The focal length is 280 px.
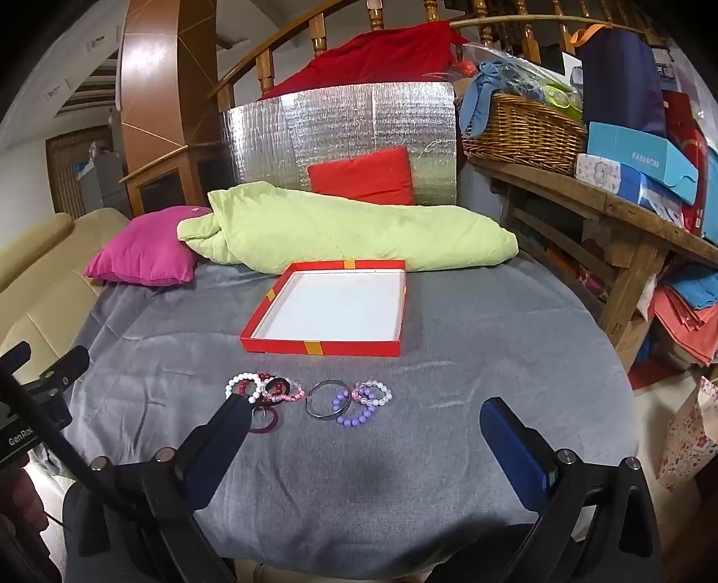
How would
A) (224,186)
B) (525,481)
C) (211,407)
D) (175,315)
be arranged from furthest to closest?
(224,186) > (175,315) > (211,407) > (525,481)

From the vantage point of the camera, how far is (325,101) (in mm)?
842

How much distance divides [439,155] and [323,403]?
3.417ft

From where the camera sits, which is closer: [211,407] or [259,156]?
[211,407]

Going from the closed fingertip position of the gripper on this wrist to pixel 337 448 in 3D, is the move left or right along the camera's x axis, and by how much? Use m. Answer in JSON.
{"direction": "left", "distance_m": 0.031}

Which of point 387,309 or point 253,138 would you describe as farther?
point 253,138

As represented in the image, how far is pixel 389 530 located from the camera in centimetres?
21.4

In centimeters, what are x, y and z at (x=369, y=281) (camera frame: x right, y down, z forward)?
(1.2, -7.1, 56.8)

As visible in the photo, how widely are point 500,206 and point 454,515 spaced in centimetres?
123.0

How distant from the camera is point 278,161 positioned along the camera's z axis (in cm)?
100.4

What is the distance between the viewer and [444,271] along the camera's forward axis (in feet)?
1.964

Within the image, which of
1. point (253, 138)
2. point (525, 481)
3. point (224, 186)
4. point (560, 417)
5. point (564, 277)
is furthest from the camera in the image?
point (224, 186)

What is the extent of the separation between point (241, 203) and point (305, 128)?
1.809ft

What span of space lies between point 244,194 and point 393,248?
0.448m

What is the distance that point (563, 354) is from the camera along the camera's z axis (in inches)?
14.10

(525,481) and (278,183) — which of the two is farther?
(278,183)

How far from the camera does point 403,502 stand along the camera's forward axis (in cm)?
23.4

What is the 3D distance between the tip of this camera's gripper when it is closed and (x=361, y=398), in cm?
21.3

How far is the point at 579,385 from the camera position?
1.013 ft

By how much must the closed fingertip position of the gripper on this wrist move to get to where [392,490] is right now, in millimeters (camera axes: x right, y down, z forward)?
(29, 145, 116)

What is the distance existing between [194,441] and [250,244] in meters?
0.595

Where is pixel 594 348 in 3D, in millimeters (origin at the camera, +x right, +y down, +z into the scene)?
(410, 57, 360)

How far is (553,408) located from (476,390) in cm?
11.7

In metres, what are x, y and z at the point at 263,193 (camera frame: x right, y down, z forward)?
(-0.287, -0.352, 0.699)

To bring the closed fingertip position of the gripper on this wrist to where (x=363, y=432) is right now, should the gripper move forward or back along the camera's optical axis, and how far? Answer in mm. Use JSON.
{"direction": "forward", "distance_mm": 173}

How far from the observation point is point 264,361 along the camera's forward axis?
0.415 meters

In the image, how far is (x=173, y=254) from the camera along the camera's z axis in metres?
0.610
